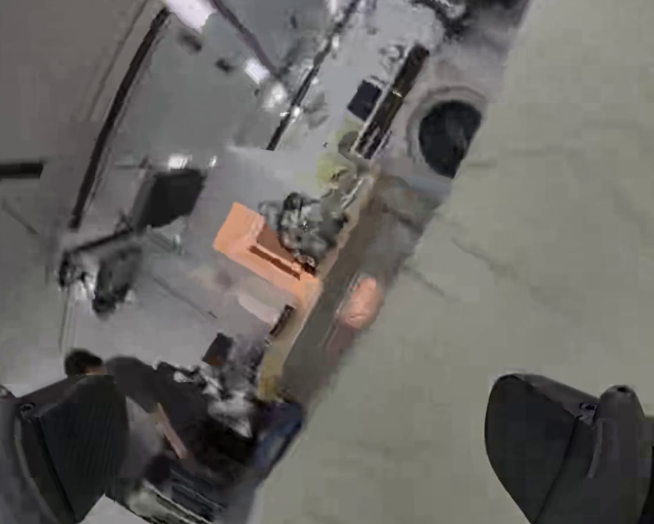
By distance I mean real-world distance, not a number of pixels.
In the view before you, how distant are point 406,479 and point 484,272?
1.114 ft

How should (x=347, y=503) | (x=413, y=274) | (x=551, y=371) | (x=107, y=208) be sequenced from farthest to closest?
(x=107, y=208), (x=413, y=274), (x=347, y=503), (x=551, y=371)

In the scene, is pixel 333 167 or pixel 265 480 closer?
pixel 265 480

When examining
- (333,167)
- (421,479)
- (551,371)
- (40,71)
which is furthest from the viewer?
(333,167)

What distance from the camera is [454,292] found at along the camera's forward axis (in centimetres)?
58.2

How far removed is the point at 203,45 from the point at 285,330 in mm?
7810

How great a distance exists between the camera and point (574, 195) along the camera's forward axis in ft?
1.204

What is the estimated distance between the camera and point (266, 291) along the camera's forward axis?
6860 mm

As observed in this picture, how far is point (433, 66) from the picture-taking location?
123.5 cm

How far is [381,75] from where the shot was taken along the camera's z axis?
730.2cm

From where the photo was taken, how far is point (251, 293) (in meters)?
6.810

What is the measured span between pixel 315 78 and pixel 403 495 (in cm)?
864.6

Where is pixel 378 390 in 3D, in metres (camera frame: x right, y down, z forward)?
(0.106, 0.263, 0.652)

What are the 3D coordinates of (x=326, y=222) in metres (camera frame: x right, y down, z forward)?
(-0.001, -0.150, 1.274)

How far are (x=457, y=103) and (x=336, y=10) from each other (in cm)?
776.1

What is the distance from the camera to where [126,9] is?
357.1cm

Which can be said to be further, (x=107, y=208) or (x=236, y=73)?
(x=236, y=73)

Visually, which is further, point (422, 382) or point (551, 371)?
point (422, 382)

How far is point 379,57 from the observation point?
279.81 inches

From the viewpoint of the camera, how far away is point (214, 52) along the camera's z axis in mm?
6841

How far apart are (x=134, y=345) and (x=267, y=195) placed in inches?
147.82

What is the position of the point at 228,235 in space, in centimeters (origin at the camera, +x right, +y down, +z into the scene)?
(-206.7, -54.2, 677.4)

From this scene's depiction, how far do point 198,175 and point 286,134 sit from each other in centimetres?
285.1
